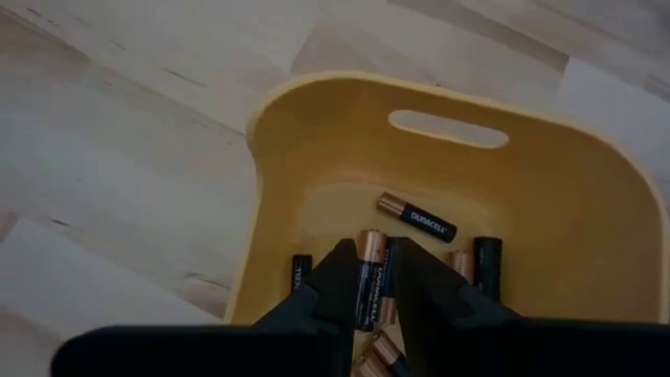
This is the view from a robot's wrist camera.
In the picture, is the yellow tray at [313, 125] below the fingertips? No.
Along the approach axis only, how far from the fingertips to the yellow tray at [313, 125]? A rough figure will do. In the gripper's forward direction, the gap from the tips to the yellow tray at [313, 125] measures 2 inches.
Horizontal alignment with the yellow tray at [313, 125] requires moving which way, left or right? Compared with the jaws, the yellow tray at [313, 125] is off to the left.
